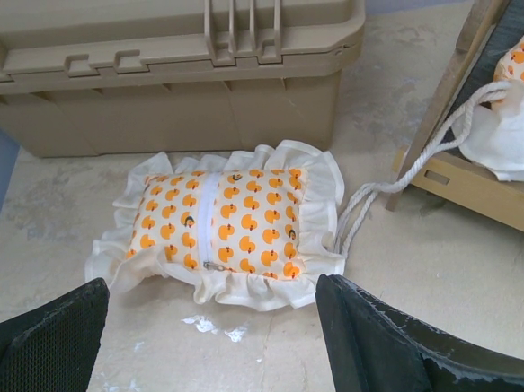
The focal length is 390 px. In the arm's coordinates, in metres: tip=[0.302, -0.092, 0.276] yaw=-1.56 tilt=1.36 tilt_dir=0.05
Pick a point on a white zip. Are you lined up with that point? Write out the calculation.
White zip: pixel (213, 177)
Spot straight below the gripper: (276, 373)
Gap right in the picture ≈ -0.053 m
Gap up in the picture ≈ 0.193 m
Picture right, in the arm's axes = (cos(yaw), sin(yaw)) = (cos(-1.56), sin(-1.56)) = (0.011, -1.000)
Picture up, in the arm's axes = (-sin(yaw), cos(yaw)) = (1.000, 0.011)
Move = gap right × picture right + gap up × picture up = -0.053 × (0.011, -1.000) + 0.193 × (1.000, 0.011) = (0.192, 0.055) m
Target = tip + move = (0.302, -0.092) + (0.192, 0.055) = (0.494, -0.037) m
Distance to move = √(0.192² + 0.055²) = 0.200 m
Lined up (within 0.02 m)? 0.200 ≥ 0.02, so no
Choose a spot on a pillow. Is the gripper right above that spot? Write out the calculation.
Pillow: pixel (226, 222)
Spot straight below the gripper: (276, 373)
Gap right in the picture ≈ -0.037 m
Gap up in the picture ≈ 0.133 m
Picture right, in the arm's axes = (cos(yaw), sin(yaw)) = (cos(-1.56), sin(-1.56)) = (0.011, -1.000)
Picture up, in the arm's axes = (-sin(yaw), cos(yaw)) = (1.000, 0.011)
Move = gap right × picture right + gap up × picture up = -0.037 × (0.011, -1.000) + 0.133 × (1.000, 0.011) = (0.133, 0.038) m
Target = tip + move = (0.302, -0.092) + (0.133, 0.038) = (0.435, -0.054) m
Distance to move = √(0.133² + 0.038²) = 0.138 m
Lined up (within 0.02 m)? 0.138 ≥ 0.02, so no
